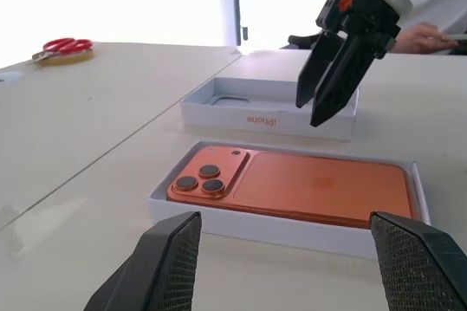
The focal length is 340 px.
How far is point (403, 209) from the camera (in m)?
0.21
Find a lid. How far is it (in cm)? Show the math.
Position in the image: (267, 112)
Endpoints: (185, 97), (355, 113)
Size in the image = sqrt((355 - 185)**2 + (113 - 97)**2) = 171 px
True size ~ 18.6 cm
Depth = focal length * true size / size in the image = 340 * 18.6 / 171 = 37.0 cm
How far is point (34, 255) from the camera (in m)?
0.21
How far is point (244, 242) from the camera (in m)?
0.22
